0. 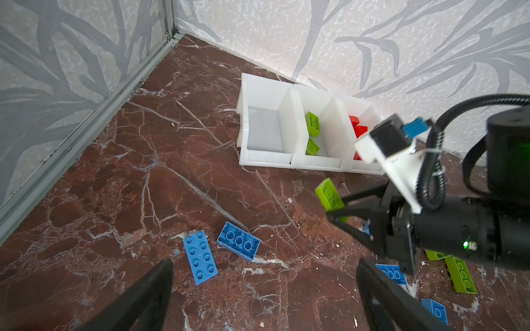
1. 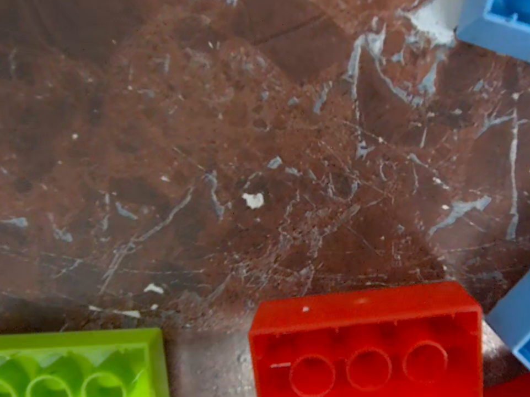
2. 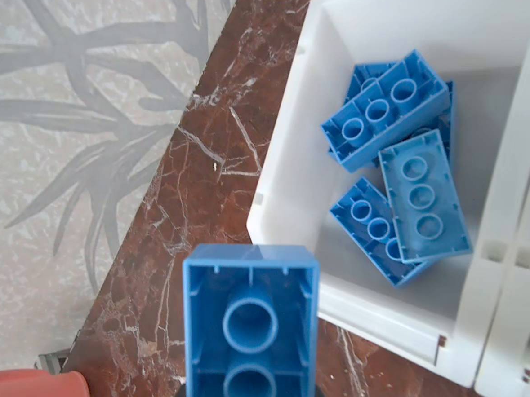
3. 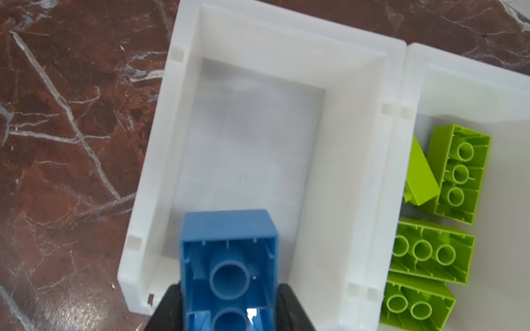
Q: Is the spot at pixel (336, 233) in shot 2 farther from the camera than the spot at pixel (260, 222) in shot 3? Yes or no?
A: yes
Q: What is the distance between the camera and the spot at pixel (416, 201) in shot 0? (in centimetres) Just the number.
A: 18.9
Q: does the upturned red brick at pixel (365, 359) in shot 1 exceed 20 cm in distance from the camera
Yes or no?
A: no
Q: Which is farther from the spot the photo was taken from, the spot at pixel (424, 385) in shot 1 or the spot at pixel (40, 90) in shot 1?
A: spot at pixel (40, 90) in shot 1
